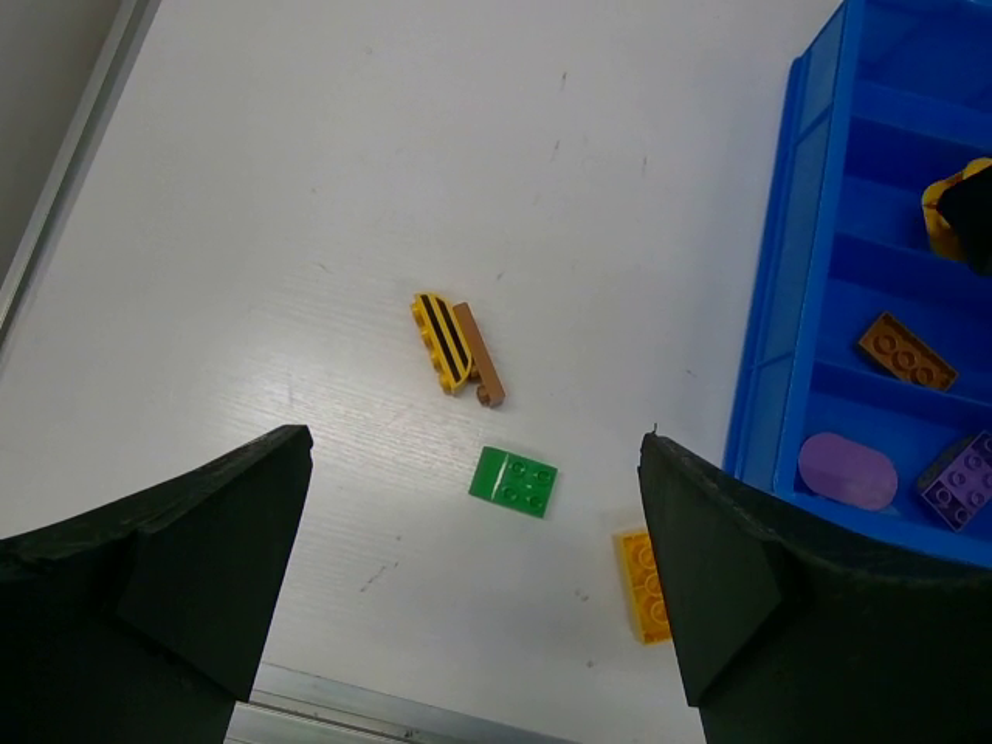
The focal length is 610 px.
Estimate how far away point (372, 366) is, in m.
0.394
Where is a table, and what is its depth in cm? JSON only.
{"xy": [310, 186], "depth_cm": 41.5}
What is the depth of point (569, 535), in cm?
38.1
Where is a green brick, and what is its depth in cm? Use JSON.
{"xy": [515, 482], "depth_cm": 36.7}
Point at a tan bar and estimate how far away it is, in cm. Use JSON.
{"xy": [482, 360], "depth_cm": 36.7}
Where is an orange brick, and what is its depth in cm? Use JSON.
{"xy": [640, 580], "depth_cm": 36.0}
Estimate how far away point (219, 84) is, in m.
0.425
